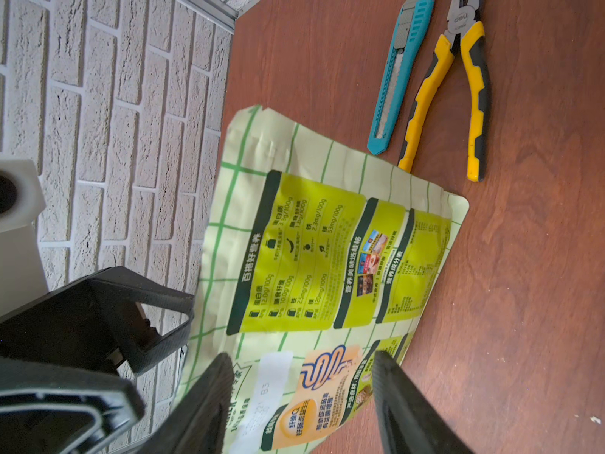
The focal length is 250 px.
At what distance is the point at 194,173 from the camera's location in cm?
64.0

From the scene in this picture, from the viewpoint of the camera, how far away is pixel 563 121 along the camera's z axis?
0.600ft

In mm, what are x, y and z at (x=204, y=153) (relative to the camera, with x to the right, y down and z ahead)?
(-250, -174, 647)

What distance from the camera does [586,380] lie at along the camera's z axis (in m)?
0.169

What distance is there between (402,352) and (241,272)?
0.632ft

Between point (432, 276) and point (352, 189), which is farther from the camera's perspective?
point (432, 276)

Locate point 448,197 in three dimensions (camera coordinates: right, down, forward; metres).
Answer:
(0.129, -0.024, 0.224)

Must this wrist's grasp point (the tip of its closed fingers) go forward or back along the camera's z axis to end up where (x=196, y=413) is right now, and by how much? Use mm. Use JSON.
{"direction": "back", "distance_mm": 28}

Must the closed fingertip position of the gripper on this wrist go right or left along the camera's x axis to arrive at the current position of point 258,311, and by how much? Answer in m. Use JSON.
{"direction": "left", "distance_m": 0.023}

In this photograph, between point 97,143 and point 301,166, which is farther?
point 97,143

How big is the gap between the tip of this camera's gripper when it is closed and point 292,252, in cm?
4.8

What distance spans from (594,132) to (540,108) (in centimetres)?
3.6

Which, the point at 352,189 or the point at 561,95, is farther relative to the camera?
the point at 561,95

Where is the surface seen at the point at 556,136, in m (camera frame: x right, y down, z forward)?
(0.187, -0.063, 0.185)

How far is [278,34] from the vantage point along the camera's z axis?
45.7 cm

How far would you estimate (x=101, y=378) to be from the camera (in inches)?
3.86

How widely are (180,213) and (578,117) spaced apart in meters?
0.679

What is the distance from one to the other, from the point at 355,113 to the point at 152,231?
1.722 ft

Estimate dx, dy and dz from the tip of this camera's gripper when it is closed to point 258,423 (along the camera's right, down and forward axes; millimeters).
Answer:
(-27, 58, 54)

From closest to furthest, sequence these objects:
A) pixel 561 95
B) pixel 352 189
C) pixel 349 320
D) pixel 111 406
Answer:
pixel 111 406 < pixel 352 189 < pixel 349 320 < pixel 561 95

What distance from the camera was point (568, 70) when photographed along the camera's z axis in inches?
7.17

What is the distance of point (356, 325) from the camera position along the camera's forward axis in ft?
0.556

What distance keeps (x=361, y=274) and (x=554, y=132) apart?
179 millimetres

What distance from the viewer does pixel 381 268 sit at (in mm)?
168

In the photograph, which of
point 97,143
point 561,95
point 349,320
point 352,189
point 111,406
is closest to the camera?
point 111,406

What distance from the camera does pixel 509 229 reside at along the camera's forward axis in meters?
0.202

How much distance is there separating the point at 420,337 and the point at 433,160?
0.162m
